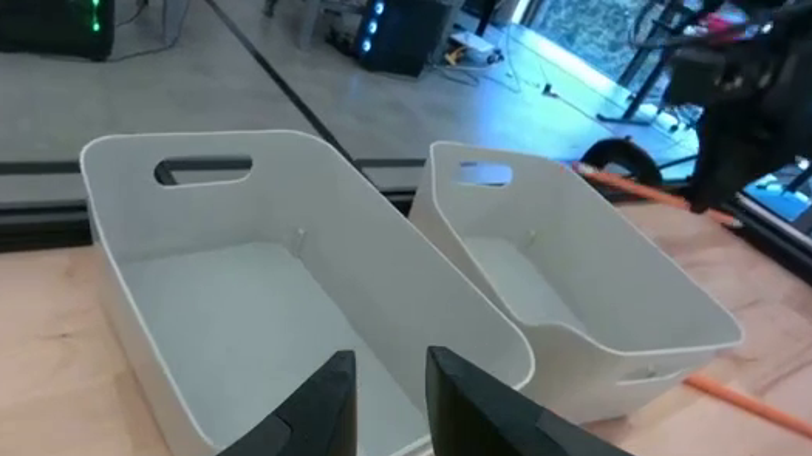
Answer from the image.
* **gripper advance to level with the white bin located at (x=624, y=325) (millimeters):** 237
* **the white bin located at (x=624, y=325) side relative to gripper (left/right):** right
